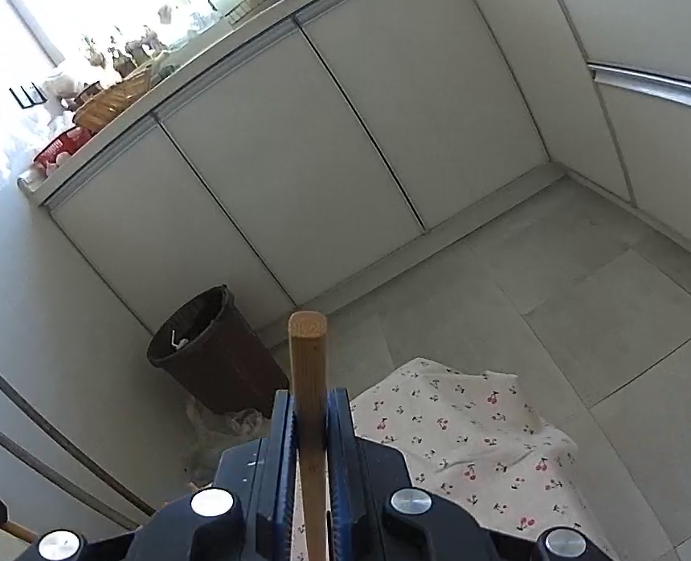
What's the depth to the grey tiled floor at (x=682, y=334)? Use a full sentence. The grey tiled floor at (x=682, y=334) appears at a camera distance of 0.722 m.
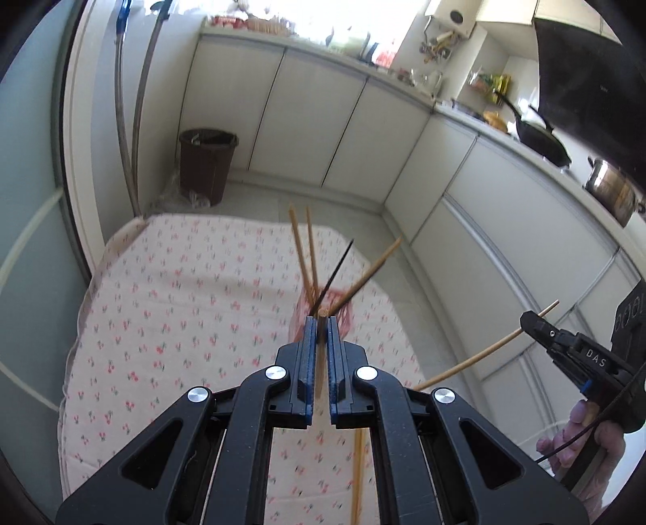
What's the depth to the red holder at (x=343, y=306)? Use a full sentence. The red holder at (x=343, y=306) appears at a camera distance of 0.367 m.
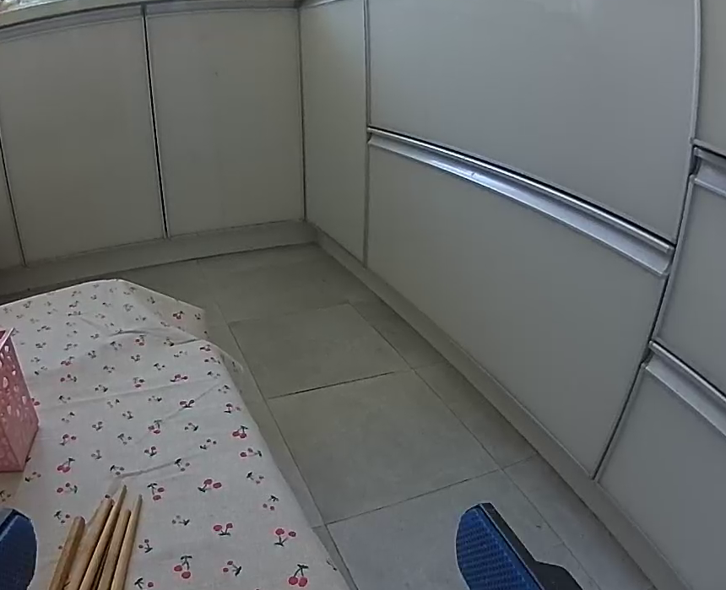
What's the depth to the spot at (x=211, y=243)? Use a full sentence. The spot at (x=211, y=243) appears at a camera distance of 1.430 m.
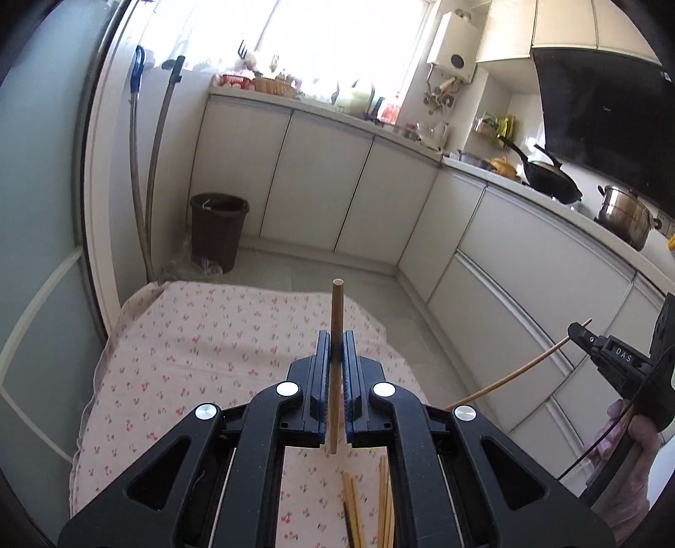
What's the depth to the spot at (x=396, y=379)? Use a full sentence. The spot at (x=396, y=379) appears at a camera distance of 0.513 m.
